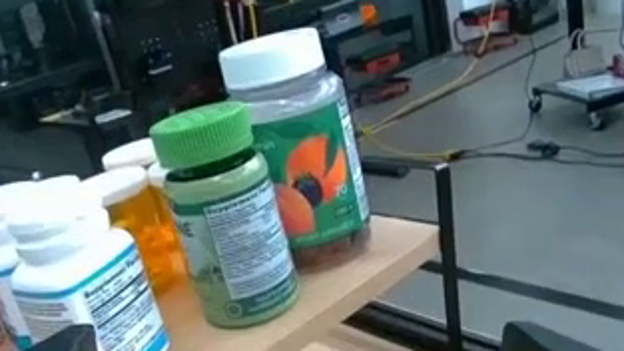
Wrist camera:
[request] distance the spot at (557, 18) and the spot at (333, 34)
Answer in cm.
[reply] Best guess: 267.9cm.
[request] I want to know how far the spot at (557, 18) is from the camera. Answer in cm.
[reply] The camera is 520.4cm from the spot at (557, 18).
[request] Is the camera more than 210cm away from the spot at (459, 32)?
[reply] yep
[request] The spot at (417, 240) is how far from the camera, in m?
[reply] Depth: 0.350m.
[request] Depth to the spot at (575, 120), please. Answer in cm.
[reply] Estimated at 362.9cm.
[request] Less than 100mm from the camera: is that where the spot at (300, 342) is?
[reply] nope
